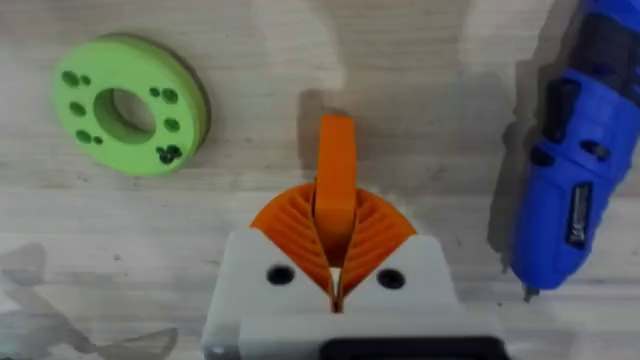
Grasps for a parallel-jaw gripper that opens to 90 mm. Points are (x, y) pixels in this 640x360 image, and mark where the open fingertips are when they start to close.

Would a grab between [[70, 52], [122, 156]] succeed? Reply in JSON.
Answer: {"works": false, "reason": "finger_hits_object"}

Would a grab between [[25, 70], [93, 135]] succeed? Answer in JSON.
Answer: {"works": false, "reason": "finger_hits_object"}

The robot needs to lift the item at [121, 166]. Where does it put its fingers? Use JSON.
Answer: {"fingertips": [[68, 30], [136, 102]]}

